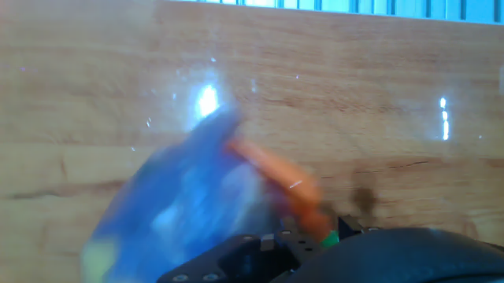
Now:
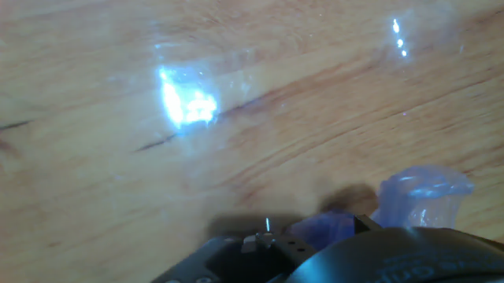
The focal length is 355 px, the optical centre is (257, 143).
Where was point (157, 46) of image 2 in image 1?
[56, 103]
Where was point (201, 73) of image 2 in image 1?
[89, 139]
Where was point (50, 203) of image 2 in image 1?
out of view
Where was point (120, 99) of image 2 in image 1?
[5, 142]
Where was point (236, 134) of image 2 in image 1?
[104, 206]
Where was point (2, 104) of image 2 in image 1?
out of view
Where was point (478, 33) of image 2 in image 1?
[386, 178]
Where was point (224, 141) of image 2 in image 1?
[90, 210]
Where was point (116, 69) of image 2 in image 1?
[10, 113]
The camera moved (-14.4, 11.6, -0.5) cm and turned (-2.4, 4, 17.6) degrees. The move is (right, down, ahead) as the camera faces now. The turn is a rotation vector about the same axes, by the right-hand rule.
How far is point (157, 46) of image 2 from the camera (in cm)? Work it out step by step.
In image 1: (56, 103)
Lens distortion: small
Without the rotation = (56, 103) rotated by (2.4, -4, -17.6) degrees = (17, 156)
Shift in x = 17 - 157 = -140 px
Pixels from centre = 17 - 257 = -240 px
Depth = (focal length * move right - pixels from centre * move ahead) / shift = (355 * (-14.4) - (-240) * (-0.5)) / (-140) = (-5112 - 120) / (-140) = -5232 / (-140) = 37.4 cm
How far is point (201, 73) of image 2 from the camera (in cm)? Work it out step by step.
In image 1: (89, 139)
Lens distortion: small
Without the rotation = (89, 139) rotated by (2.4, -4, -17.6) degrees = (63, 181)
Shift in x = 63 - 201 = -138 px
Pixels from centre = 63 - 257 = -194 px
Depth = (focal length * move right - pixels from centre * move ahead) / shift = (355 * (-14.4) - (-194) * (-0.5)) / (-138) = (-5112 - 97) / (-138) = -5209 / (-138) = 37.7 cm
